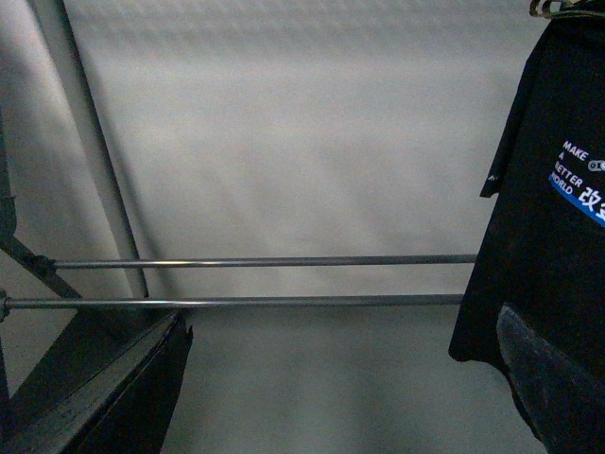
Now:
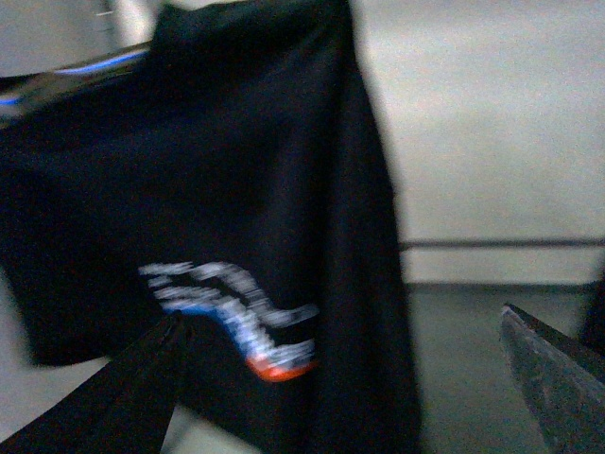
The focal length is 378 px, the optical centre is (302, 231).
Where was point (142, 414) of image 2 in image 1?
on the gripper
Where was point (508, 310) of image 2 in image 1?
on the gripper
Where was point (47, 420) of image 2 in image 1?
on the gripper
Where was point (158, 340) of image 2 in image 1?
on the gripper
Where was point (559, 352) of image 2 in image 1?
on the gripper
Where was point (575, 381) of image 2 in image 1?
on the gripper
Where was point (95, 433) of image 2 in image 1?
on the gripper
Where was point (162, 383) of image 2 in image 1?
on the gripper
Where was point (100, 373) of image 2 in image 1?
on the gripper
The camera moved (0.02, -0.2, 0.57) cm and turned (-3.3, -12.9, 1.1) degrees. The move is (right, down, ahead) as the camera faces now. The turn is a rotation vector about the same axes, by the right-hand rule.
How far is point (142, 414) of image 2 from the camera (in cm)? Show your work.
In image 1: it moves with the camera, so can't triangulate
Estimated depth ≈ 7.8 cm
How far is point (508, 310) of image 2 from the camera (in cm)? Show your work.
In image 1: it moves with the camera, so can't triangulate
Estimated depth ≈ 9.5 cm
